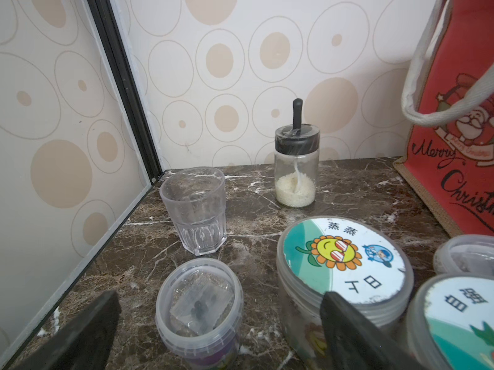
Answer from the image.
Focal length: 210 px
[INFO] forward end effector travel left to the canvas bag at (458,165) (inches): 7.0
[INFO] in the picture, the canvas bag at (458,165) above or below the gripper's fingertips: above
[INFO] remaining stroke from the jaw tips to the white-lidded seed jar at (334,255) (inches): 1.8
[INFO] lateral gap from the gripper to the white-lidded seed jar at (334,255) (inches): 3.2 right
